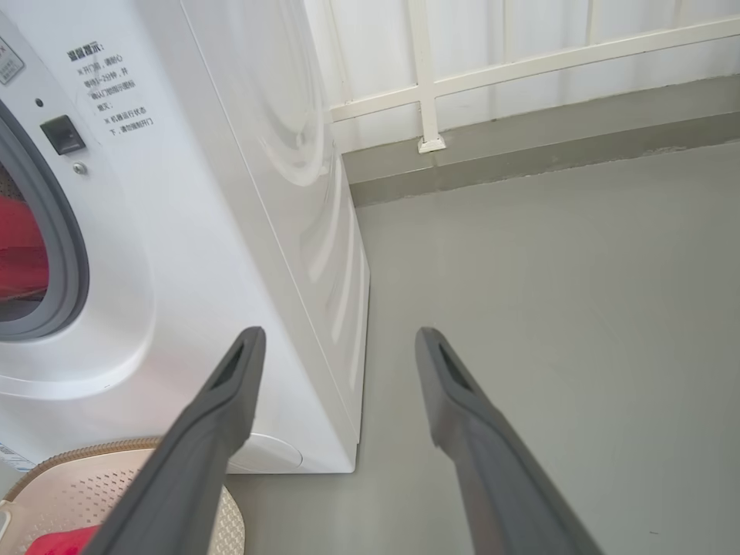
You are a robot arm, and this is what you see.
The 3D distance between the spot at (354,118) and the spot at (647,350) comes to 853 mm.
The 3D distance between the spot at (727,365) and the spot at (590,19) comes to 813 mm.
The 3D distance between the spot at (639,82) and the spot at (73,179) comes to 1289 mm.
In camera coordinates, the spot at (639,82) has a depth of 1041 mm.
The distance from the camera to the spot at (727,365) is 493 mm.
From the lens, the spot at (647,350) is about 532 mm away.
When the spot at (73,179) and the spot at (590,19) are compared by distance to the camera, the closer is the spot at (73,179).
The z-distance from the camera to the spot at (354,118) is 1054 mm.
